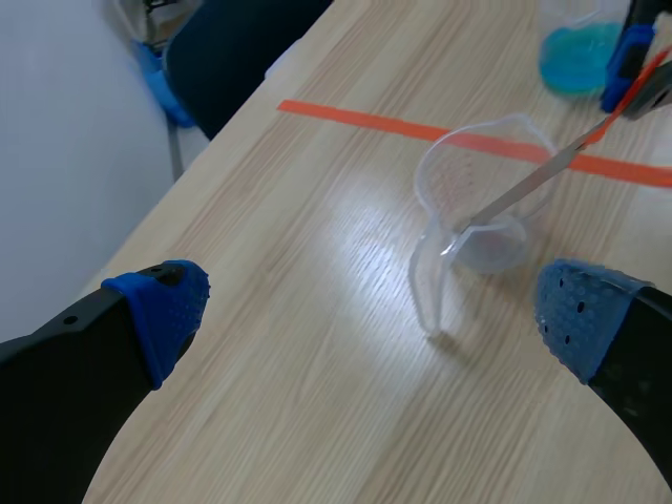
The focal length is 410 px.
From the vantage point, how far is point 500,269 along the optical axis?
12.87 inches

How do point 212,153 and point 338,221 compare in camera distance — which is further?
point 212,153

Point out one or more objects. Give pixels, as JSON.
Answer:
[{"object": "clear beaker", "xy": [473, 201]}, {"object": "metal blade", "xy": [525, 185]}]

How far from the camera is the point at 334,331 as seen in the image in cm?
34.8

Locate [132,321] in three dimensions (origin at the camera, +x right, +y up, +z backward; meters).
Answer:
(-0.043, -0.013, -0.086)

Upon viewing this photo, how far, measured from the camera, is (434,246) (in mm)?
281

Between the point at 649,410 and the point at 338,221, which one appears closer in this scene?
the point at 649,410

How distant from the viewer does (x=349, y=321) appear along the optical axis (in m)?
0.348

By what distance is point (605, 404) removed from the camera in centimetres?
25.8

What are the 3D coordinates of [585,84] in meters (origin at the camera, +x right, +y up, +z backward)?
(0.230, 0.164, -0.381)

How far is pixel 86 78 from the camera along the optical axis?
1.308 m

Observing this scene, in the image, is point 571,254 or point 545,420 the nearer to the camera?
point 545,420

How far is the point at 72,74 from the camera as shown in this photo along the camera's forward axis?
4.043 ft

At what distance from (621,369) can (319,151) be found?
1.391ft

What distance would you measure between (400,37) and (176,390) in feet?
1.620

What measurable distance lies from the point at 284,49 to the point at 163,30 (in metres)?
1.949

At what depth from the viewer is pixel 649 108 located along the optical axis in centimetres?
17.7

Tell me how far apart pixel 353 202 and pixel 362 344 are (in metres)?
0.150
